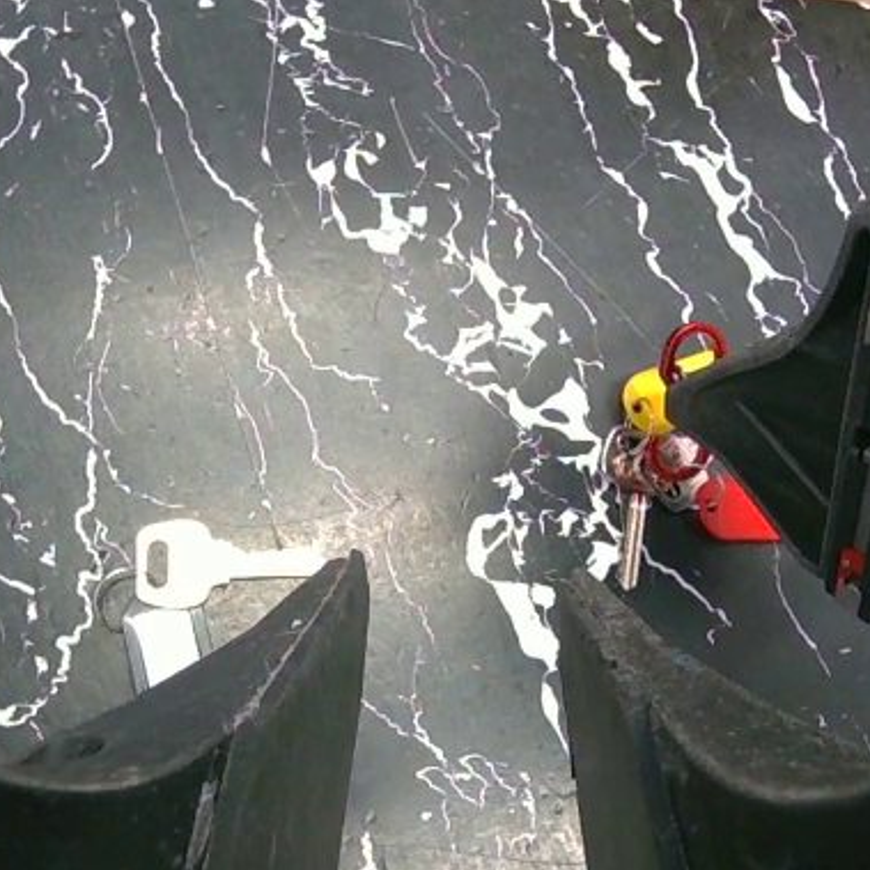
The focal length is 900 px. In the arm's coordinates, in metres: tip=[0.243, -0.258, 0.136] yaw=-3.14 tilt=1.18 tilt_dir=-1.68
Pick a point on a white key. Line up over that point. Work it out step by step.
White key: pixel (203, 561)
Spot straight below the gripper: (356, 657)
Offset right in the image ≈ -0.046 m
Offset up in the image ≈ 0.025 m
Image right, in the arm's axes = (cos(yaw), sin(yaw)) = (cos(-3.14), sin(-3.14)) = (-1.000, -0.002)
Image up, in the arm's axes = (-sin(yaw), cos(yaw)) = (0.002, -1.000)
Move = offset right × image right + offset up × image up = -0.046 × (-1.000, -0.002) + 0.025 × (0.002, -1.000) = (0.046, -0.025) m
Target = tip + move = (0.243, -0.258) + (0.046, -0.025) = (0.289, -0.283) m
Length of the move = √(0.046² + (-0.025)²) = 0.052 m
Lined up before moving (within 0.02 m)? 0.052 ≥ 0.02, so no
